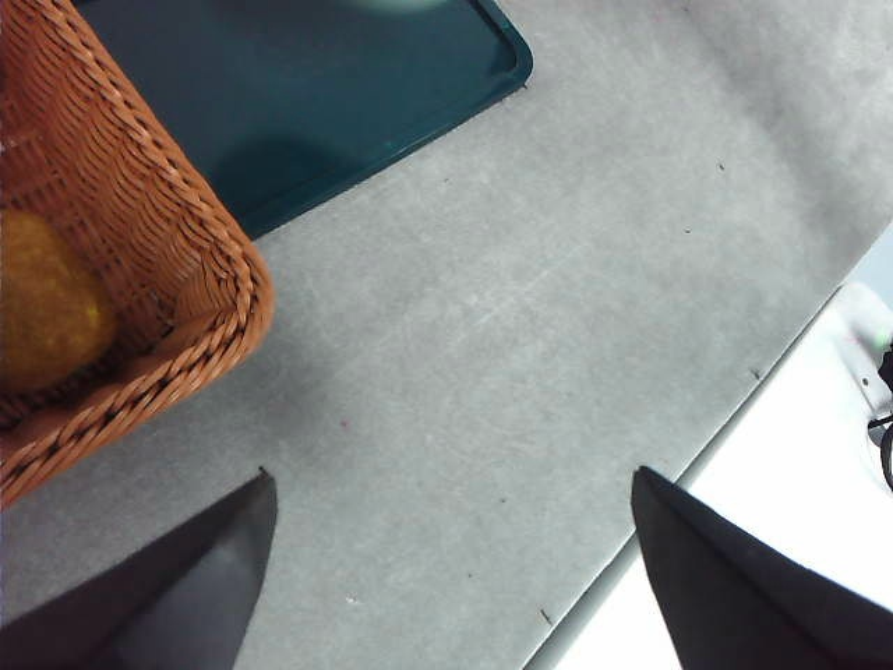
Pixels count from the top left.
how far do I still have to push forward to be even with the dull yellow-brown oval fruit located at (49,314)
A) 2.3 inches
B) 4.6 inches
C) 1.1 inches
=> B) 4.6 inches
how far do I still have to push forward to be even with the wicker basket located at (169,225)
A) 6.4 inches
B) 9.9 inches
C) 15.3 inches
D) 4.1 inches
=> A) 6.4 inches
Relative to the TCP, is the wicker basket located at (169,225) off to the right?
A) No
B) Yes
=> A) No
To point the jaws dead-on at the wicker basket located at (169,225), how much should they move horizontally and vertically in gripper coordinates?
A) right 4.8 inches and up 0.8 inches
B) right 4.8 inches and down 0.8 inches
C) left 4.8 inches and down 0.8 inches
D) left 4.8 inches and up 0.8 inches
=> D) left 4.8 inches and up 0.8 inches
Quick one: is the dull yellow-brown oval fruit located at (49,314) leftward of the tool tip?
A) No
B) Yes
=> B) Yes
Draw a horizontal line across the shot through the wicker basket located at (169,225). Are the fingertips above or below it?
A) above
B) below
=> B) below
